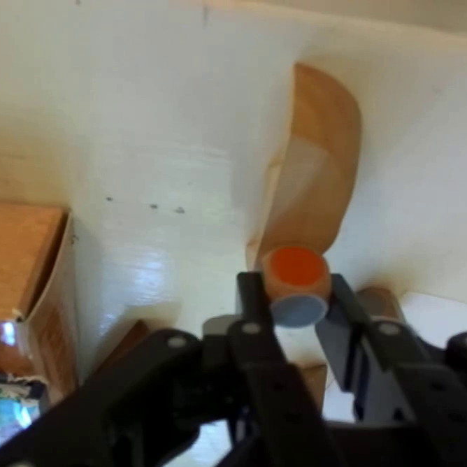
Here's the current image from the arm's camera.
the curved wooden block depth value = 14 cm.
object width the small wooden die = 2 cm.
